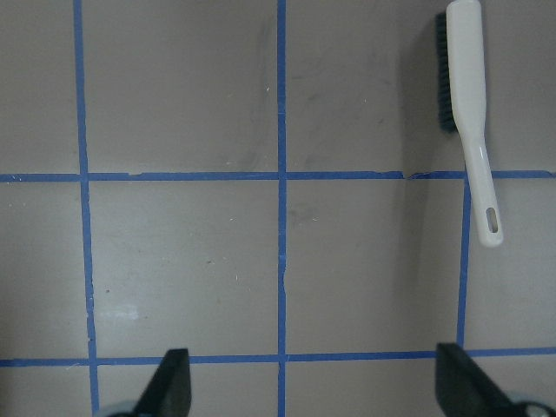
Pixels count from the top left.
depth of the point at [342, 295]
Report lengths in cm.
52.5 cm
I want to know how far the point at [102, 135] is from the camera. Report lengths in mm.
492 mm
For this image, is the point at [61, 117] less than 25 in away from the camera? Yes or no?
Yes
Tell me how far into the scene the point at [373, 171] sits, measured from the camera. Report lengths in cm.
51.0 cm
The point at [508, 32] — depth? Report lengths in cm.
49.7 cm
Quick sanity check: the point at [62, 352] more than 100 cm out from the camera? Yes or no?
No
